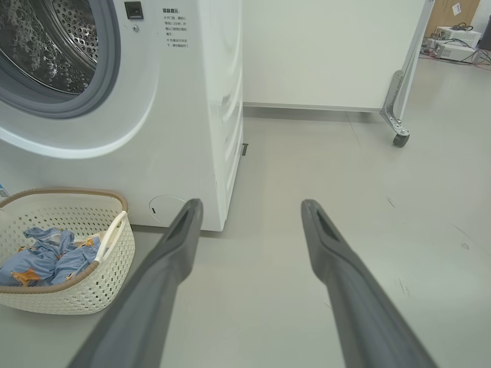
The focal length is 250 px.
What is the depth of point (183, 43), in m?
0.33
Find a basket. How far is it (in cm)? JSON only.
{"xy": [86, 211], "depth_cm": 55.2}
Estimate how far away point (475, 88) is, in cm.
139.2
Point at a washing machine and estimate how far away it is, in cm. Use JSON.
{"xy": [109, 74], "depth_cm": 39.0}
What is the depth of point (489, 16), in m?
2.16
